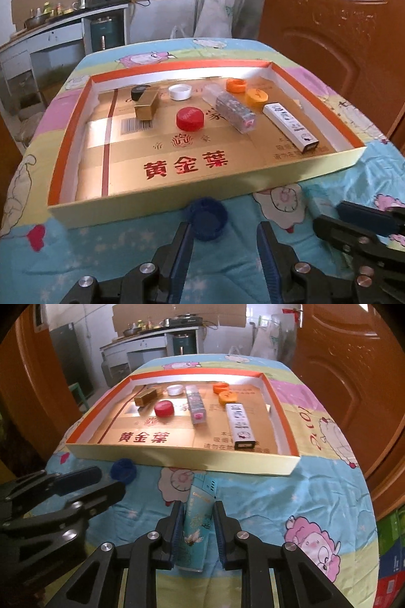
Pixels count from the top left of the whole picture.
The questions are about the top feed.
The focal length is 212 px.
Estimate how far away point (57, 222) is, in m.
0.129
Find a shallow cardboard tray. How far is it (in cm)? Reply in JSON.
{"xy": [183, 189], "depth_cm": 14.0}
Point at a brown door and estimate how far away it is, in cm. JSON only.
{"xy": [366, 19], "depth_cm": 40.7}
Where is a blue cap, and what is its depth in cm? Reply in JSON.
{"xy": [206, 218], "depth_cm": 14.9}
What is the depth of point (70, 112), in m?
0.227
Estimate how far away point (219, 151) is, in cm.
20.4
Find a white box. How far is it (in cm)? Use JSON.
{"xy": [292, 127], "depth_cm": 22.6}
